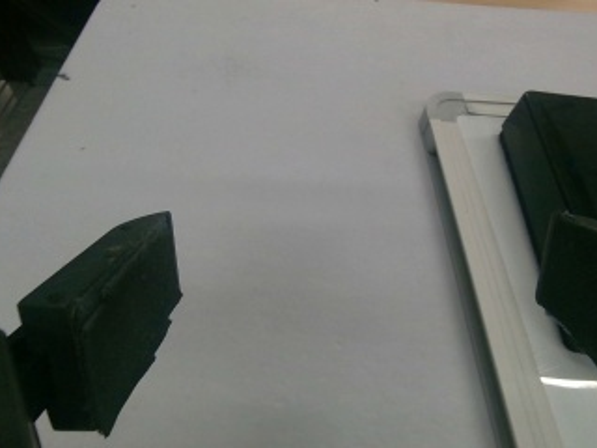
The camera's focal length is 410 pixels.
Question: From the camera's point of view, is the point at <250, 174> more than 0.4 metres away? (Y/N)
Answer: N.

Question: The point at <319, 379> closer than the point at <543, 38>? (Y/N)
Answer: Y.

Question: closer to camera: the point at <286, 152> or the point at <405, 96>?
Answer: The point at <286, 152>.

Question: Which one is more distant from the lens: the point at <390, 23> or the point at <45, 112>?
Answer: The point at <390, 23>.

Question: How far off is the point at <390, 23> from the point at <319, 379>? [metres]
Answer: 0.264 metres.

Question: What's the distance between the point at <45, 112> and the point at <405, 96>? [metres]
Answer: 0.205 metres.

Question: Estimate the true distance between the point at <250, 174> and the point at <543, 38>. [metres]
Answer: 0.264 metres.

